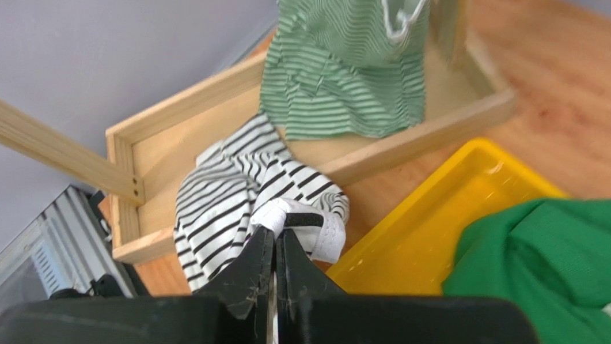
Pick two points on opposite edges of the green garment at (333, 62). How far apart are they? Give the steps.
True size: about 23.0 cm
Edges: (265, 62), (422, 62)
Size in the image = 422 - 265 = 157 px
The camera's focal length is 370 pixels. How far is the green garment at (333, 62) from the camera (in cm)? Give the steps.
Distance from the camera = focal length * true size / size in the image = 370 * 23.0 / 157 = 54.2 cm
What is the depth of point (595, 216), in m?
0.33
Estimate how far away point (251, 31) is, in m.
0.73
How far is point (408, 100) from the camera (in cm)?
51.0
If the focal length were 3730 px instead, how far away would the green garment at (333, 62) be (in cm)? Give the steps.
Distance from the camera = focal length * true size / size in the image = 3730 * 23.0 / 157 = 546.4 cm
